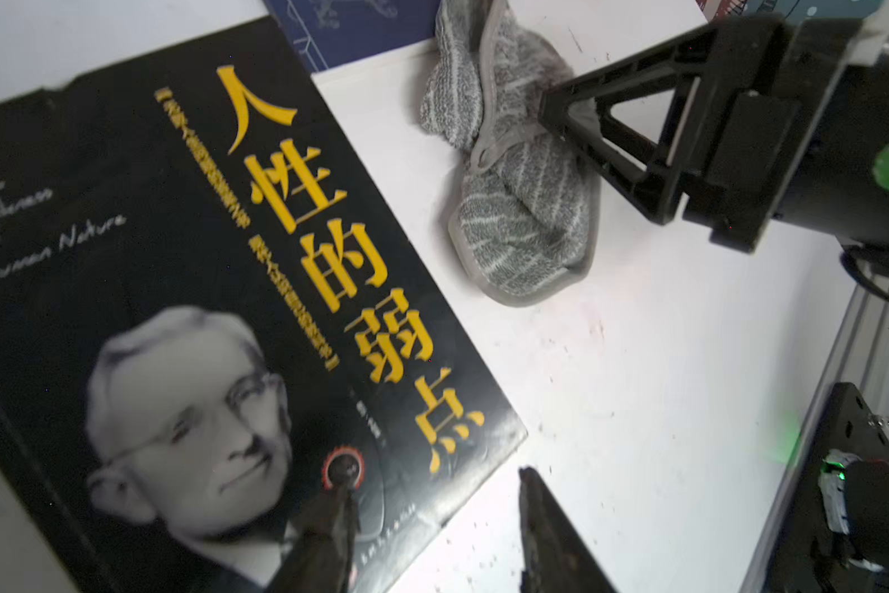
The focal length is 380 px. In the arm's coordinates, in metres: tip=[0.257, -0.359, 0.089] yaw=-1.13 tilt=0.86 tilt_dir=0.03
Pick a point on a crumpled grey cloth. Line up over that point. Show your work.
Crumpled grey cloth: at (510, 189)
Spot straight below the gripper: (370, 458)
Error right in the image ≈ 0.073 m
Error up in the image ≈ 0.125 m
Image right, in the arm's axes = (cos(yaw), sin(yaw)) = (cos(-1.13), sin(-1.13)) = (0.427, -0.904)
Image up, in the arm's axes = (-sin(yaw), cos(yaw)) = (0.904, 0.427)
Move = error right * image right + error up * image up = 0.073 * (0.427, -0.904) + 0.125 * (0.904, 0.427) = (0.144, -0.013) m
Goal = tip + move = (0.257, -0.359) + (0.144, -0.013) = (0.401, -0.372) m
Distance to move = sqrt(0.144^2 + (-0.013)^2) = 0.145 m
Already lined up (within 0.02 m)? 0.145 >= 0.02, so no
